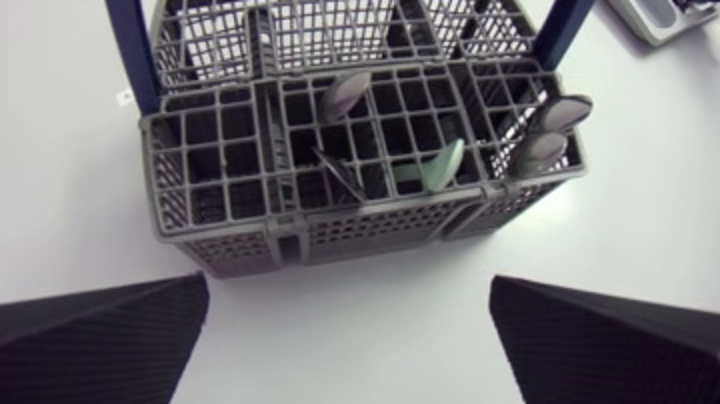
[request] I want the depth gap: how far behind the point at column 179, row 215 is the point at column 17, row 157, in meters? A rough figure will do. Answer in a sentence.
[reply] How much farther the point at column 17, row 157 is than the point at column 179, row 215 from the camera: 0.11 m.
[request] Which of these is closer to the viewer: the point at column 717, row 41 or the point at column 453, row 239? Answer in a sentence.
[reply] Checking the point at column 717, row 41 against the point at column 453, row 239, the one with less depth is the point at column 453, row 239.
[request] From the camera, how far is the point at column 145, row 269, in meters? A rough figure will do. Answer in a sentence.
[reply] The range from the camera to the point at column 145, row 269 is 0.29 m.
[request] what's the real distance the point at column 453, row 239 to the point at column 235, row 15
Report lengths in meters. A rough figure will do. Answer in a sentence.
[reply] The straight-line distance between the point at column 453, row 239 and the point at column 235, row 15 is 0.21 m.
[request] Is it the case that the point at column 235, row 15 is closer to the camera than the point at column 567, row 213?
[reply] yes
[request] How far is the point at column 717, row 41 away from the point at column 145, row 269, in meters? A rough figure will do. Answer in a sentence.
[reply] A string stretched from the point at column 717, row 41 to the point at column 145, row 269 would measure 0.72 m.
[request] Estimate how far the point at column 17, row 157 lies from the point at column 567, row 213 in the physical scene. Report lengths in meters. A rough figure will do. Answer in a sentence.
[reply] The point at column 567, row 213 and the point at column 17, row 157 sit about 0.46 m from each other.
